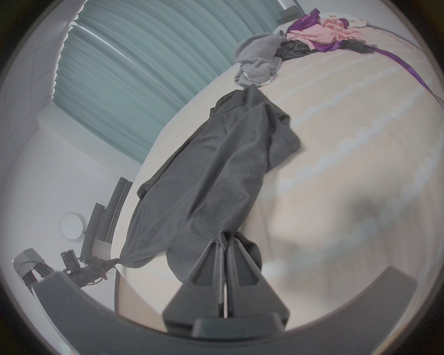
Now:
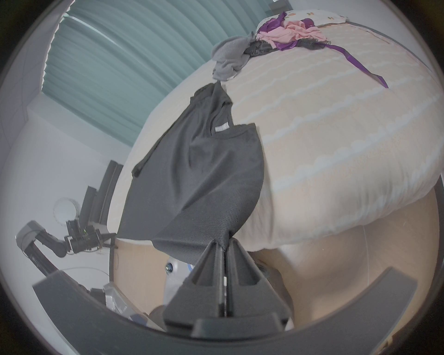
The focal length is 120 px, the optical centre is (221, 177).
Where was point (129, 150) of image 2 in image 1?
[139, 167]
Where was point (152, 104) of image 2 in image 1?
[164, 121]
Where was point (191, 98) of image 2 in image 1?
[212, 109]
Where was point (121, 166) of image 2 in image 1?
[130, 183]
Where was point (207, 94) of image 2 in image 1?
[236, 103]
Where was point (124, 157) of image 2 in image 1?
[134, 174]
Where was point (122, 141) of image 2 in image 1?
[133, 158]
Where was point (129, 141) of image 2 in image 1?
[140, 158]
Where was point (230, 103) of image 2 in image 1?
[286, 117]
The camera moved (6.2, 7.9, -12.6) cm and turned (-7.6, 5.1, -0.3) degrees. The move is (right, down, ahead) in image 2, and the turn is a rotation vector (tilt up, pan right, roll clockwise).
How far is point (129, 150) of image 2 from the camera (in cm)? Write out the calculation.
Match in image 1: (139, 167)
Lens distortion: too large to triangulate
Estimated depth ≈ 220.4 cm
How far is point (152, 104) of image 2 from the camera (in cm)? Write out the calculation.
Match in image 1: (164, 121)
Lens distortion: too large to triangulate
Estimated depth ≈ 151.4 cm
